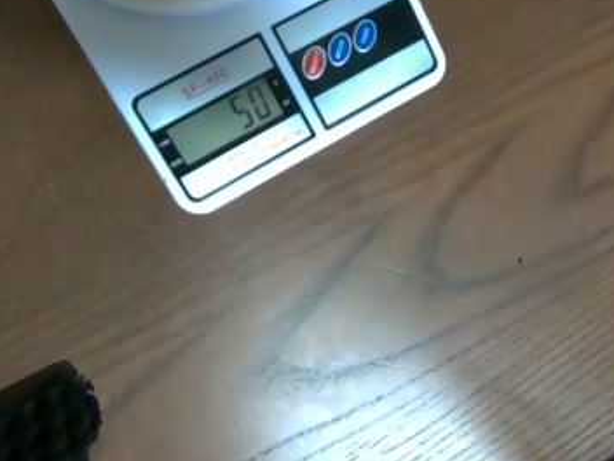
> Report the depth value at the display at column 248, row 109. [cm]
26.9 centimeters
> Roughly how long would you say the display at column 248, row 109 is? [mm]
51 millimeters
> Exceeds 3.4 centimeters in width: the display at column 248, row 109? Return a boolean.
False
